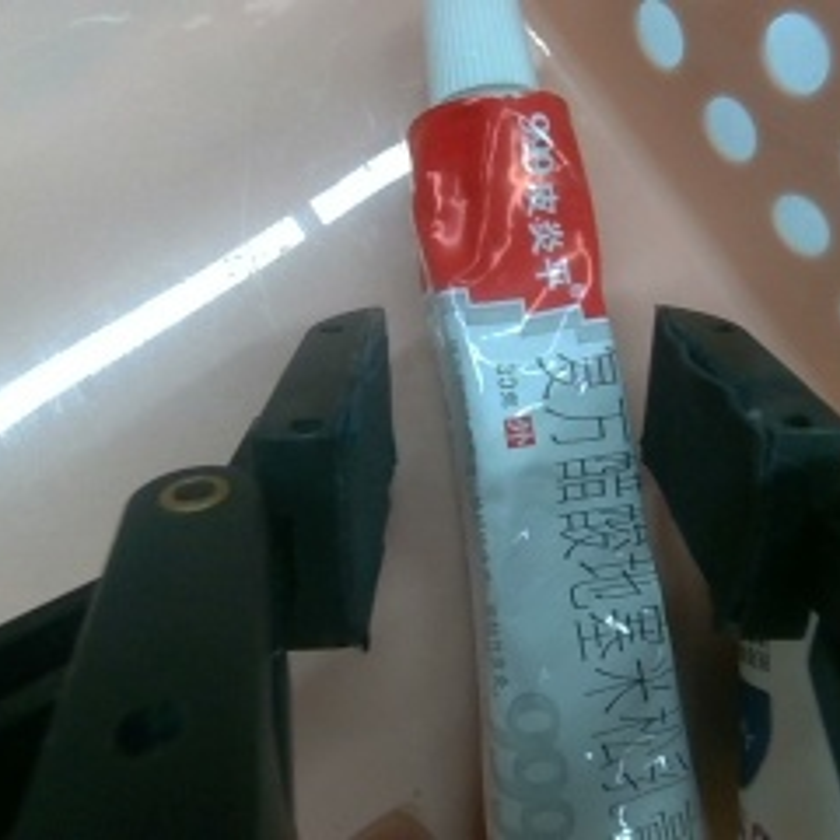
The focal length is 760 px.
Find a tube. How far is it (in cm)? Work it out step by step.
Position in the image: (589, 778)
Opposite edges: (454, 432), (624, 411)
Span in pixels = sqrt((624 - 454)**2 + (432 - 411)**2) = 171 px
Actual span ~ 2.2 cm
Distance from the camera = focal length * actual span / span in pixels = 760 * 2.2 / 171 = 9.8 cm
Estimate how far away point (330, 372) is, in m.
0.08
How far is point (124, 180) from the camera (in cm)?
10.9
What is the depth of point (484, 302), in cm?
9.5
